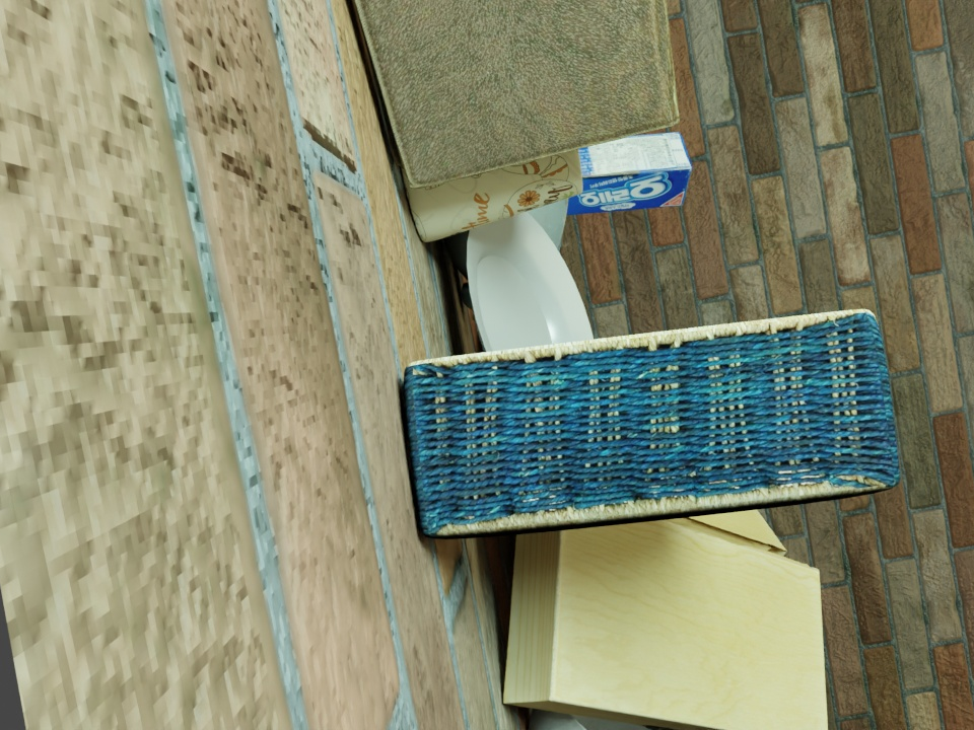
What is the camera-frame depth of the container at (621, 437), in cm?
41.7
